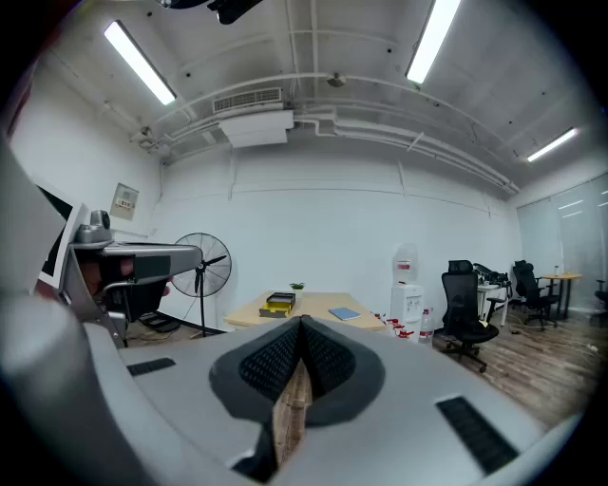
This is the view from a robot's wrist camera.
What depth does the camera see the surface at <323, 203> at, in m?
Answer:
Somewhere near 1.817 meters.
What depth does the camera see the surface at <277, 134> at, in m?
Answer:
Somewhere near 1.621 meters.
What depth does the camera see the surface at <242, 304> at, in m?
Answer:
Somewhere near 1.724 meters.
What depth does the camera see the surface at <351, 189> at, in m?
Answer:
Somewhere near 1.820 meters.
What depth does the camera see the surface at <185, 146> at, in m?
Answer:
Somewhere near 1.798 meters.
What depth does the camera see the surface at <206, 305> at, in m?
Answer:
Somewhere near 1.745 meters.
